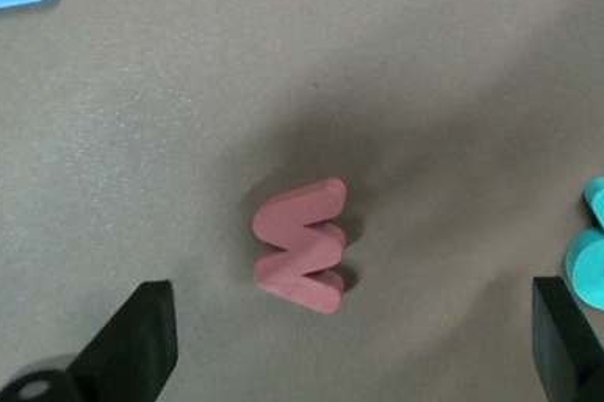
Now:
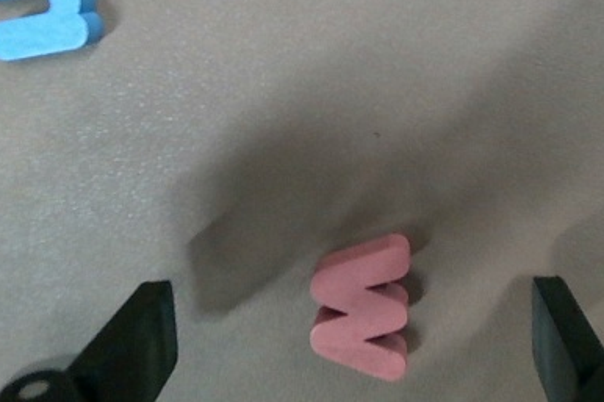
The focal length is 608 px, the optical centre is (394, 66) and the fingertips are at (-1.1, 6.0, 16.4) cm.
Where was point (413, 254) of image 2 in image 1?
[348, 196]
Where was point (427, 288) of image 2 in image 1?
[362, 229]
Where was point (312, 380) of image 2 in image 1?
[256, 313]
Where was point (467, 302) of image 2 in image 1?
[400, 244]
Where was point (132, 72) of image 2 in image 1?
[91, 26]
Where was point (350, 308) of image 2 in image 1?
[289, 244]
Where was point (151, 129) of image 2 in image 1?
[109, 78]
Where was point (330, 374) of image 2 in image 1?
[272, 307]
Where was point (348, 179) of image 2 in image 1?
[289, 125]
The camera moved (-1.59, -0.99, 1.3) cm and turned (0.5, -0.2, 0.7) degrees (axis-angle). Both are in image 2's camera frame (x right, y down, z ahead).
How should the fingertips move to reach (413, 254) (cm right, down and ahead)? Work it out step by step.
In image 1: (348, 196)
Lens distortion: small
With the camera's turn undone = (348, 196) rotated by (-0.5, 0.2, -0.7) degrees = (352, 202)
Parallax in x = 352 - 413 = -61 px
Pixels from centre = 352 - 394 = -42 px
Depth = (focal length * move right - pixels from centre * move ahead) / parallax = (608 * (-1.59) - (-42) * 1.3) / (-61) = (-966.72 - (-54.6)) / (-61) = -912.12 / (-61) = 15.0 cm
Right of the camera = (x - centre x) * depth / focal length = (413 - 394) * 15.0 / 608 = 0.5 cm
Down from the camera = (y - centre y) * depth / focal length = (254 - 66) * 15.0 / 608 = 4.6 cm
Offset = (right, down, depth) - fingertips = (0.5, 4.6, 15.0) - (-1.1, 6.0, 16.4) = (1.6, -1.4, -1.4) cm
Between the fingers? maybe
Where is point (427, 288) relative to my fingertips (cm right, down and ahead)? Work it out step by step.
In image 1: (362, 229)
Lens distortion: small
With the camera's turn undone = (362, 229) rotated by (-0.5, 0.2, -0.7) degrees = (366, 235)
Parallax in x = 366 - 427 = -61 px
Pixels from centre = 366 - 394 = -28 px
Depth = (focal length * move right - pixels from centre * move ahead) / parallax = (608 * (-1.59) - (-28) * 1.3) / (-61) = (-966.72 - (-36.4)) / (-61) = -930.32 / (-61) = 15.3 cm
Right of the camera = (x - centre x) * depth / focal length = (427 - 394) * 15.3 / 608 = 0.8 cm
Down from the camera = (y - centre y) * depth / focal length = (288 - 66) * 15.3 / 608 = 5.6 cm
Offset = (right, down, depth) - fingertips = (0.8, 5.6, 15.3) - (-1.1, 6.0, 16.4) = (1.9, -0.4, -1.1) cm
Between the fingers? yes
